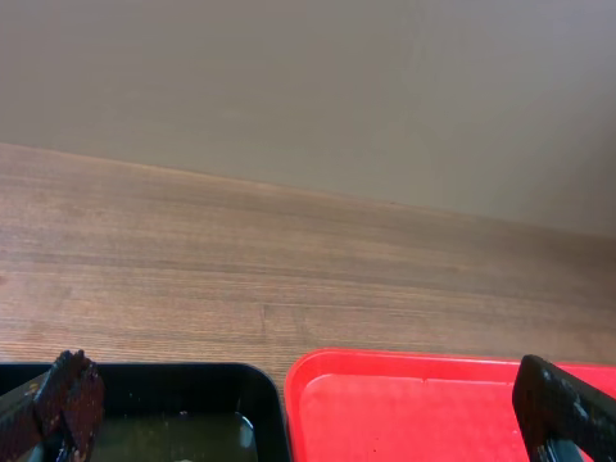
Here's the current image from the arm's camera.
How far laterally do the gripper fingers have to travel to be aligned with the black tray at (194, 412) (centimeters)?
That's 7.3 cm left.
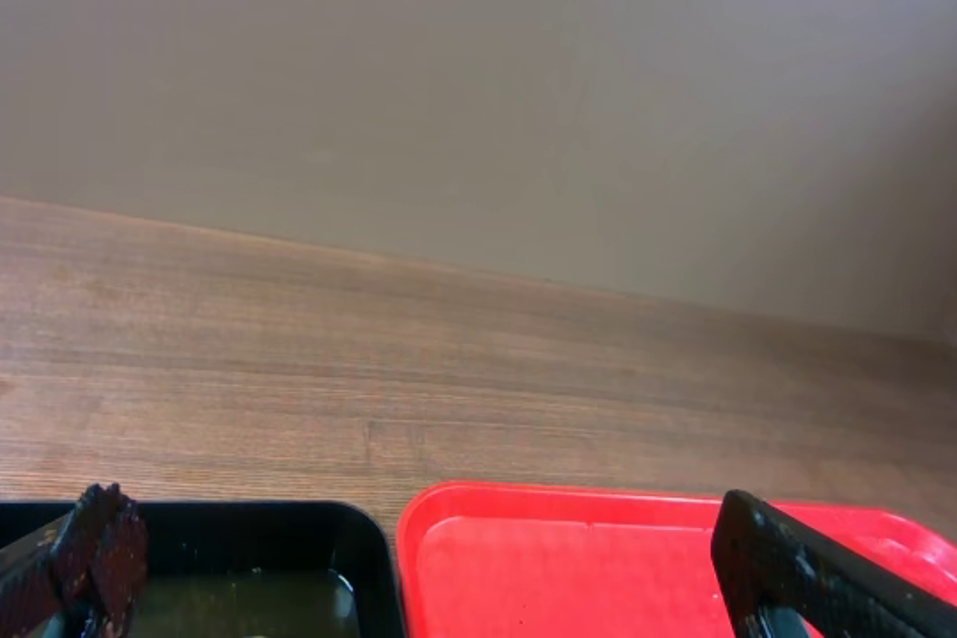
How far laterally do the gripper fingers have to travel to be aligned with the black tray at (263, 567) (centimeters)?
That's 7.6 cm left.
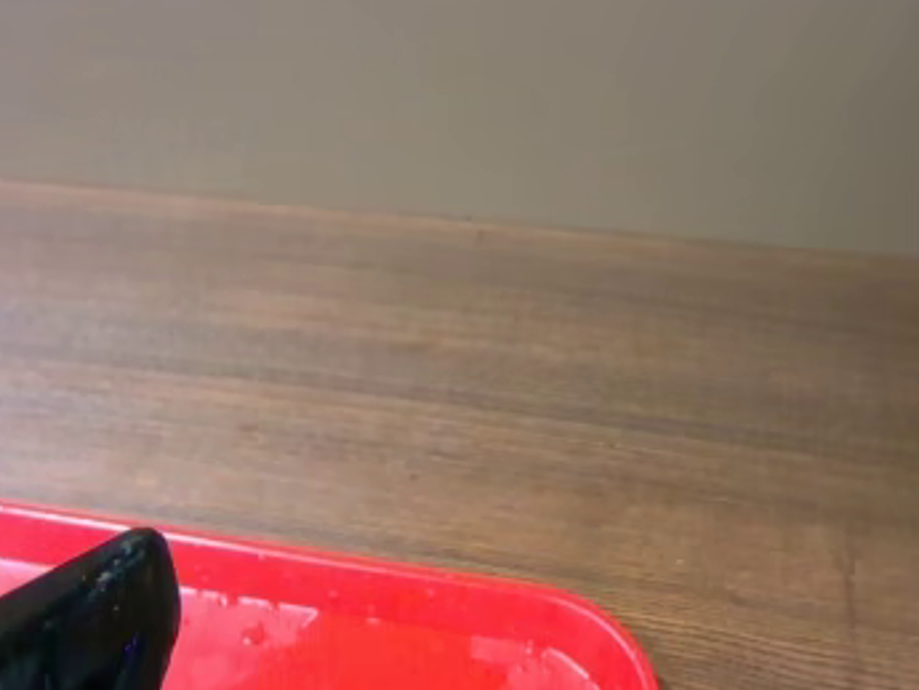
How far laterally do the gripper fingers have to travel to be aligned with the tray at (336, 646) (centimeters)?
That's 8.9 cm left.
